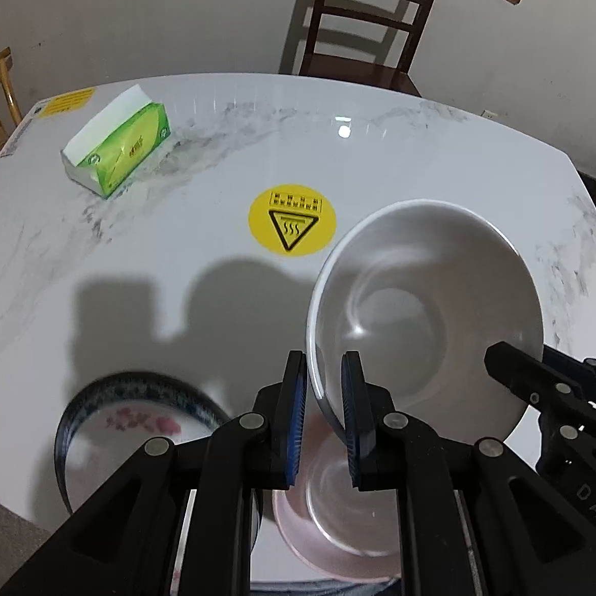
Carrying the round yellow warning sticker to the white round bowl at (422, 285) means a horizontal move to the right in the frame.
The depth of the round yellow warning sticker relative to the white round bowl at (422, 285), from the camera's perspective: farther.
